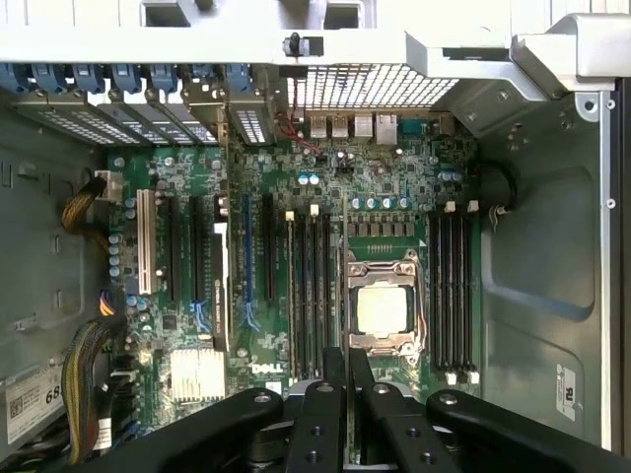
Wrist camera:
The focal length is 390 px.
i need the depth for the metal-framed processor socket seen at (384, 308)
Approx. 33.3 cm
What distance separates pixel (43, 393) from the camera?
Approx. 25.5 cm
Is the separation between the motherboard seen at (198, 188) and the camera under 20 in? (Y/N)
Y
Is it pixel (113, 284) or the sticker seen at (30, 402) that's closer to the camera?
The sticker seen at (30, 402)
